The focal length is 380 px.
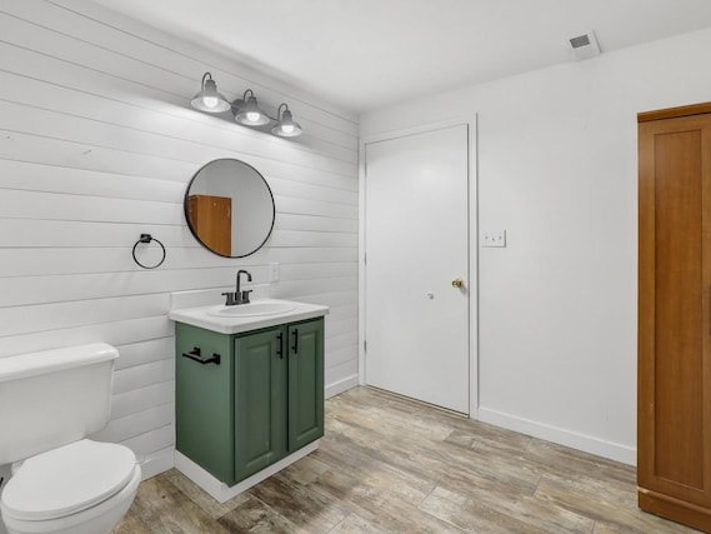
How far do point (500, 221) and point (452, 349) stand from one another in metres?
1.03

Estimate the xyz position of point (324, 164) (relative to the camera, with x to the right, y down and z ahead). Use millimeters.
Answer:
(-251, -841, 3150)

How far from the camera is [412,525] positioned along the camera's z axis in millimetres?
1740

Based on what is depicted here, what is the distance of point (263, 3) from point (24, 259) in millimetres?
1641

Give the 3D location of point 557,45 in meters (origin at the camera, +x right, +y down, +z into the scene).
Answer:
(1.20, -1.31, 2.21)

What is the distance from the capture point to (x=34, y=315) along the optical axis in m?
1.79

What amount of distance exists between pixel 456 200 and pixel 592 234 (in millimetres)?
950

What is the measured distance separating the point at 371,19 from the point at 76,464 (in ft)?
7.97

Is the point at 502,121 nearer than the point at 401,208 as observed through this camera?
Yes

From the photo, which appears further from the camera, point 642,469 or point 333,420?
point 333,420

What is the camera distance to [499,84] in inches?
105

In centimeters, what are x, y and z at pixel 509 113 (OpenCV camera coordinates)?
(108, -108, 264)

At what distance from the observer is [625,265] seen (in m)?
2.20

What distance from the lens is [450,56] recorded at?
94.8 inches

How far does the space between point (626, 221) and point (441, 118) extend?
1497 millimetres

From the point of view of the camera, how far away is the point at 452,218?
289cm

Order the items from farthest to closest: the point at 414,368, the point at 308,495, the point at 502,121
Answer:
1. the point at 414,368
2. the point at 502,121
3. the point at 308,495

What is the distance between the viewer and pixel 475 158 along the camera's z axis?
2.78m

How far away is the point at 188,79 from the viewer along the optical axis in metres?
2.30

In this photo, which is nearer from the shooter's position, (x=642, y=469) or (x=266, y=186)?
(x=642, y=469)

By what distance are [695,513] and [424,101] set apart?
2967mm

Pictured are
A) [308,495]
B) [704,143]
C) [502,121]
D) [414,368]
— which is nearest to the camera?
[704,143]

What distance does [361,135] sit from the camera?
3457 millimetres
